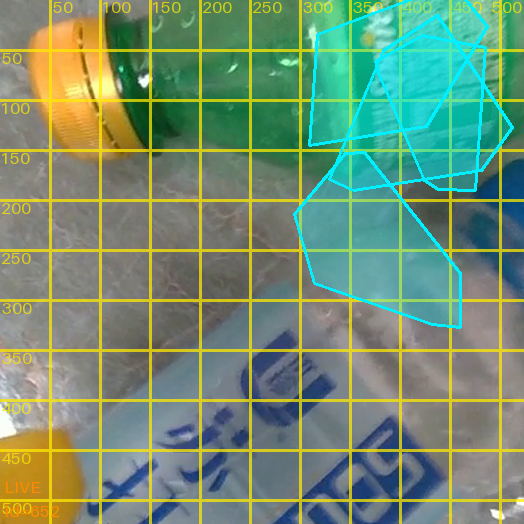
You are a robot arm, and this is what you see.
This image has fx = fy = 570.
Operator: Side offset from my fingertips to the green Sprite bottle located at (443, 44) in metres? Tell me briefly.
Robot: Should be 0.015 meters right.
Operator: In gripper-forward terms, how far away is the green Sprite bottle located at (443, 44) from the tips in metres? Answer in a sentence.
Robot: I'd say 0.041 meters.
